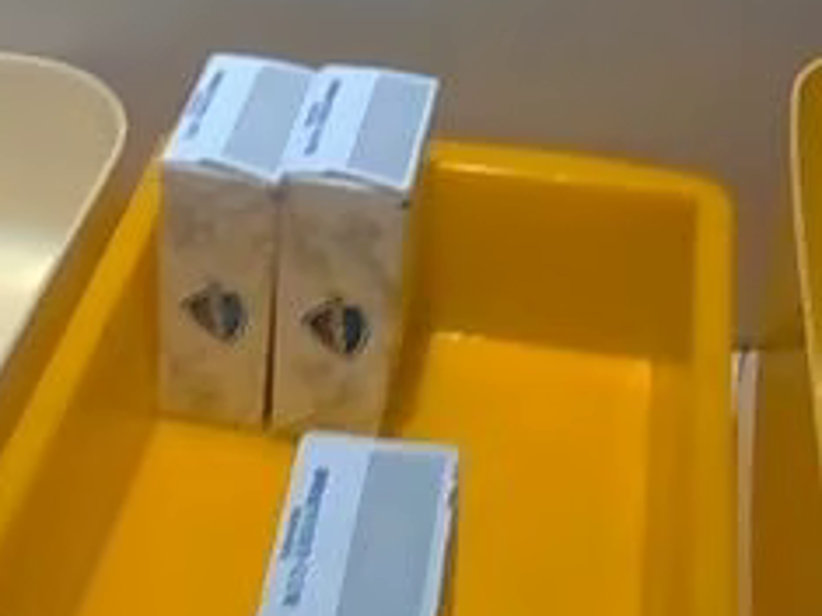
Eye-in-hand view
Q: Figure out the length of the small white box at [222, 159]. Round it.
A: 0.11 m
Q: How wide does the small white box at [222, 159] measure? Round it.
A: 0.03 m
